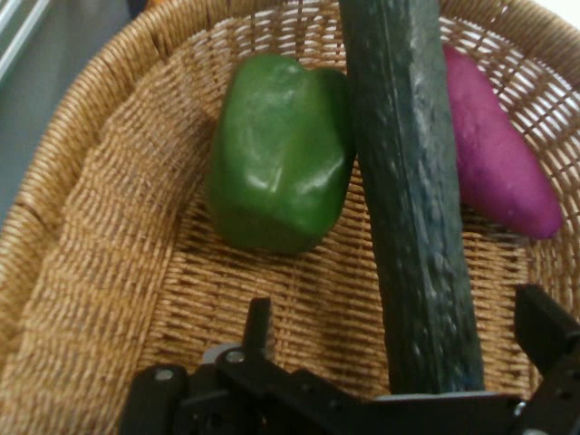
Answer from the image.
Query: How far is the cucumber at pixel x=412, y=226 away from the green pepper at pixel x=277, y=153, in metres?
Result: 0.064 metres
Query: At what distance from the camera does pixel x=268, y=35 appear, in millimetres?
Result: 286 millimetres
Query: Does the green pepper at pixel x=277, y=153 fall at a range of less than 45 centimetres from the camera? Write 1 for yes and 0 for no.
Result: 1
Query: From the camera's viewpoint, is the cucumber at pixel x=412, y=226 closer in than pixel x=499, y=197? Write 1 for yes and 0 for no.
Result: 1
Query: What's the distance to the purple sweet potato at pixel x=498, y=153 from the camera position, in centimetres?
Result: 25.9 centimetres
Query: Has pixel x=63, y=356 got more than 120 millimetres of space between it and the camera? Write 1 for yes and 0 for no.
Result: 1
